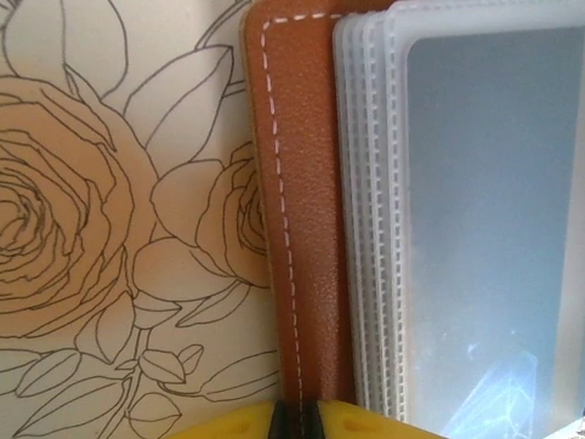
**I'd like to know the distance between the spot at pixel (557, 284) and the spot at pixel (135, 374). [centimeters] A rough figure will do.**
Somewhere around 9 cm.

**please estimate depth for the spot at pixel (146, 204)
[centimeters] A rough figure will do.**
The camera is 7 cm from the spot at pixel (146, 204).

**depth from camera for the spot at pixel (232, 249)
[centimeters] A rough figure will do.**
Depth: 8 cm.

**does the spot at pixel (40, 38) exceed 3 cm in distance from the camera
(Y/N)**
Y

